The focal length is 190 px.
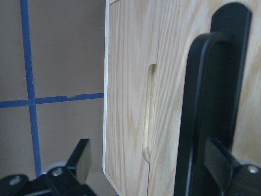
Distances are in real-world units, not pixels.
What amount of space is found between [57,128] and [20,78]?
103 mm

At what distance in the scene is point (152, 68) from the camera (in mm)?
227

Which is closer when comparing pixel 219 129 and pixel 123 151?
pixel 219 129

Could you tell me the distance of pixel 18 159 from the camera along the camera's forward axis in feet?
1.028

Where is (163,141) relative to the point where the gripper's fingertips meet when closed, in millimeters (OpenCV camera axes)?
(22, 10, 53)

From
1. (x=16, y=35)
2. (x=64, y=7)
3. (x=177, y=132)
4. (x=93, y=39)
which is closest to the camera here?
(x=177, y=132)

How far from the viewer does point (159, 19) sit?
206mm

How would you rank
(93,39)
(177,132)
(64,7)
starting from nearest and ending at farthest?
(177,132) < (64,7) < (93,39)

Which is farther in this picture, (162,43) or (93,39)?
(93,39)

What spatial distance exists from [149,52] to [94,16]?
15.7 centimetres

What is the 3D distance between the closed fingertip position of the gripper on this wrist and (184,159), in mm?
32

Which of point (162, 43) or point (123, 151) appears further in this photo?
point (123, 151)

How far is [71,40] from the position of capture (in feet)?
1.039

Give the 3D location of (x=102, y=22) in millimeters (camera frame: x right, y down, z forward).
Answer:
(-55, -132, 336)

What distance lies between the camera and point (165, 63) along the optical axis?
203mm

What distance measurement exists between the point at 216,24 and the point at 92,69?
0.240 meters

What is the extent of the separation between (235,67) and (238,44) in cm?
1.6

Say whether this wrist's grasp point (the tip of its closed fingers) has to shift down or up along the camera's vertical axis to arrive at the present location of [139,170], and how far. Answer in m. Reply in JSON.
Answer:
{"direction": "down", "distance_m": 0.061}

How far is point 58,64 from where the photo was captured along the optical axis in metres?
0.314

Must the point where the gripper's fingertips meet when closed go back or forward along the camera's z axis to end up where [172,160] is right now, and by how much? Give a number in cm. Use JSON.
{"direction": "forward", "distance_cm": 4.3}

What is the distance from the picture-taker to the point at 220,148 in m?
0.127

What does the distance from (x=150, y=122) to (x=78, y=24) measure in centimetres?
20.7

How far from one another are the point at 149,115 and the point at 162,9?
0.398ft

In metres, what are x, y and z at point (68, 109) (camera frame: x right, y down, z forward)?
(-0.116, 0.021, 0.337)

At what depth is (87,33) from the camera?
0.327 meters

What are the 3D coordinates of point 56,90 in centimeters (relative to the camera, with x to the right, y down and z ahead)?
(-13.0, -1.1, 32.2)

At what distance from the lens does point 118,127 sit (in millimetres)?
315
